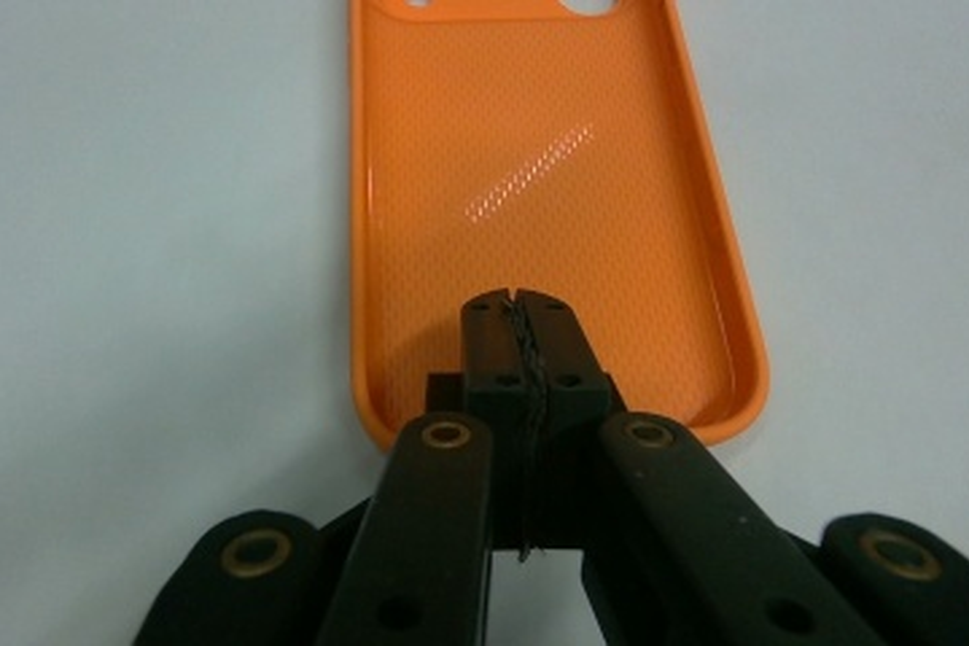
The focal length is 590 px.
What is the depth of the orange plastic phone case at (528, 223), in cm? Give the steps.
Physical size ≈ 7.2 cm
Edge pixels: (353, 223), (728, 223)
Size in the image = 728 − 353 = 375 px
Depth = focal length × physical size / size in the image = 590 × 7.2 / 375 = 11.3 cm
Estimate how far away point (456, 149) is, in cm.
12.3
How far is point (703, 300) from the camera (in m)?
0.110
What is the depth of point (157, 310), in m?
0.117
